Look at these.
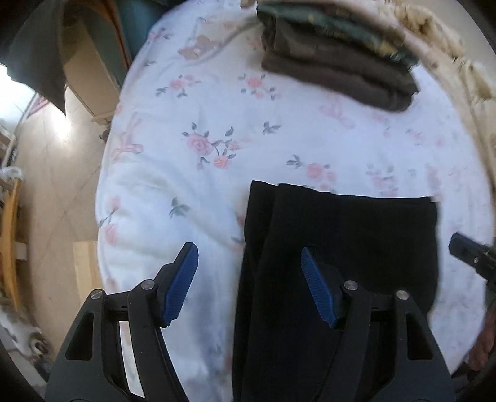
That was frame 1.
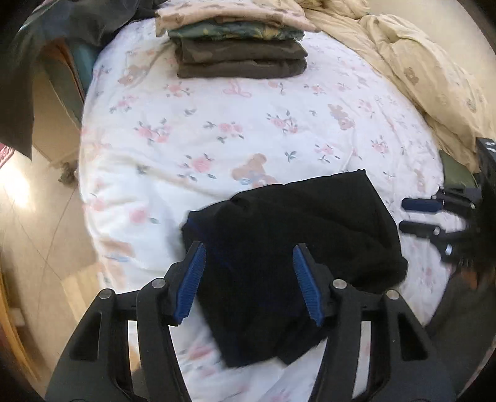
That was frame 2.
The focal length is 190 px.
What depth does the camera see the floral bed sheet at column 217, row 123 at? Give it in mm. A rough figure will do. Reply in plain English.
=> The floral bed sheet at column 217, row 123 lies at roughly 254 millimeters from the camera.
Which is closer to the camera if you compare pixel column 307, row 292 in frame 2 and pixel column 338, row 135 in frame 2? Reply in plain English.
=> Of the two, pixel column 307, row 292 in frame 2 and pixel column 338, row 135 in frame 2, the one nearest the camera is pixel column 307, row 292 in frame 2.
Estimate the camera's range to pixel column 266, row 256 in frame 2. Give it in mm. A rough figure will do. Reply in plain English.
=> Seen from the camera, pixel column 266, row 256 in frame 2 lies at a depth of 169 millimeters.
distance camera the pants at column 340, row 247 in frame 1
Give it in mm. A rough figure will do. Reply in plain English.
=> The distance between the lens and the pants at column 340, row 247 in frame 1 is 134 millimeters.
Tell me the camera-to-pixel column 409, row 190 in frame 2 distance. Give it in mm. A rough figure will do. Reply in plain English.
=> Along the camera's viewing axis, pixel column 409, row 190 in frame 2 is 294 millimeters out.
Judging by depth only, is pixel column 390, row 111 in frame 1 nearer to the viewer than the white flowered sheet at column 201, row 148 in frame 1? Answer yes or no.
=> No.
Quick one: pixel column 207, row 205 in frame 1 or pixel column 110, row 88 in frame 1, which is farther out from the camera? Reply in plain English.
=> Between pixel column 110, row 88 in frame 1 and pixel column 207, row 205 in frame 1, the greater distance from the camera belongs to pixel column 110, row 88 in frame 1.
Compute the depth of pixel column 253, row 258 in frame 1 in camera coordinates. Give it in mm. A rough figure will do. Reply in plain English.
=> The camera is separated from pixel column 253, row 258 in frame 1 by 133 millimeters.
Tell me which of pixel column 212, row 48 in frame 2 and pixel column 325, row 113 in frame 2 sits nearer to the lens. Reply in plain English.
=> Between pixel column 212, row 48 in frame 2 and pixel column 325, row 113 in frame 2, the one that comes first in depth is pixel column 212, row 48 in frame 2.
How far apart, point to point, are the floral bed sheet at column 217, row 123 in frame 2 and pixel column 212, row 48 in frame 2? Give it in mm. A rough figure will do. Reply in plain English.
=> The actual distance between the floral bed sheet at column 217, row 123 in frame 2 and pixel column 212, row 48 in frame 2 is close to 169 millimeters.
